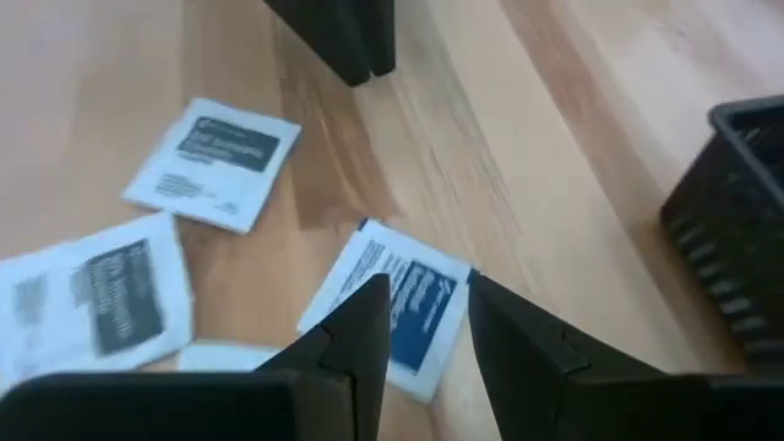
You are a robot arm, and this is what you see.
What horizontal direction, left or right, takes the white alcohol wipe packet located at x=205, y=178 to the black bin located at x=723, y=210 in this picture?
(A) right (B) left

(A) right

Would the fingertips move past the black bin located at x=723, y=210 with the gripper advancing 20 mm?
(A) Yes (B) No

(B) No

